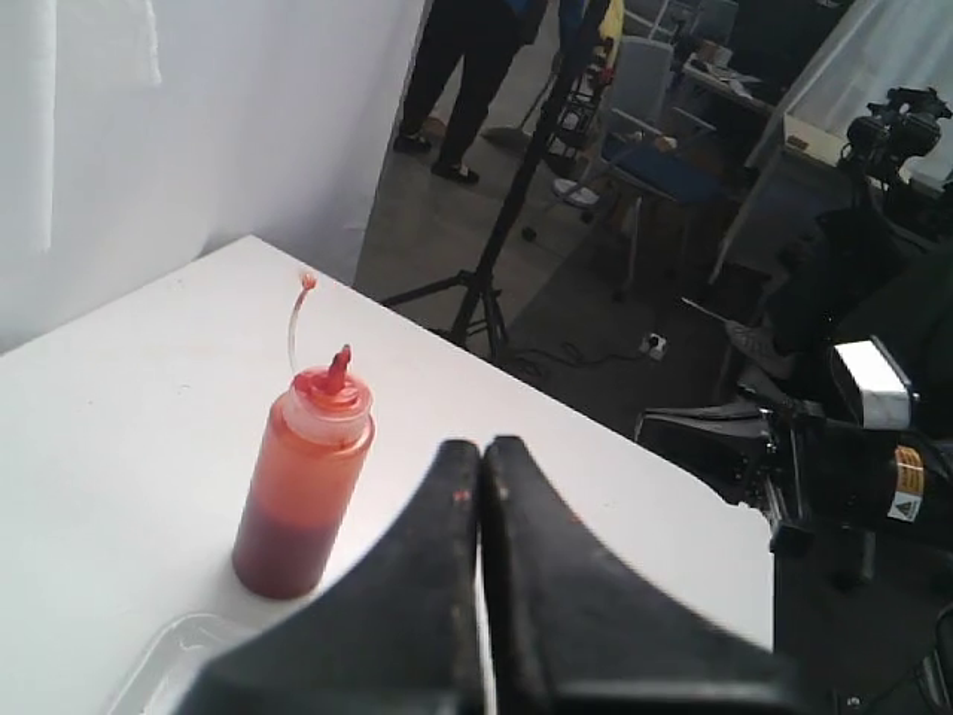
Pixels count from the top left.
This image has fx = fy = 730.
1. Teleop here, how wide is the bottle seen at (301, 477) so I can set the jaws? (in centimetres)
6.4 cm
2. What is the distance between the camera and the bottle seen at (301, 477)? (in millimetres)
468 mm
